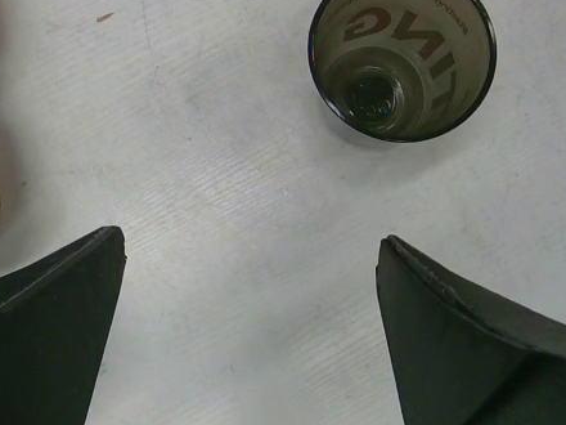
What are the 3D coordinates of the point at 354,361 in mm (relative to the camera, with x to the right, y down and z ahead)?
(44, 92, 322)

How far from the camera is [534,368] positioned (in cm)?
6.3

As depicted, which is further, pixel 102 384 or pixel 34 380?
pixel 102 384

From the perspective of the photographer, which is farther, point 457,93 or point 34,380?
point 457,93

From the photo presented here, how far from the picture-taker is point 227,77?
32.9 centimetres

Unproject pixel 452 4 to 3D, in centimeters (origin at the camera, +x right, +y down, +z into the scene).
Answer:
(8.4, -10.3, 24.6)

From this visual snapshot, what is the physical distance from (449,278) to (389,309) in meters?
0.03

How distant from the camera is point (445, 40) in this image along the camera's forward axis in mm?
266

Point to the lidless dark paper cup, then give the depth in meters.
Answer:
[401,48], 0.306 meters

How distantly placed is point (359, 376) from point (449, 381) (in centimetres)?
24.2

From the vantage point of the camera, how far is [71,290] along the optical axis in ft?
0.36

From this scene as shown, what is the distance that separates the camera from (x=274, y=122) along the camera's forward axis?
328 millimetres

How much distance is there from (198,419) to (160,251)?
0.11 meters

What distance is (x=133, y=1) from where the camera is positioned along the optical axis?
0.33m

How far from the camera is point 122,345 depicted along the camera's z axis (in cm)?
32.2

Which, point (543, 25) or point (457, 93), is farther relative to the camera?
point (543, 25)

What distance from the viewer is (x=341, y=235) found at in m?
0.33

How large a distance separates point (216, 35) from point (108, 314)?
0.24m
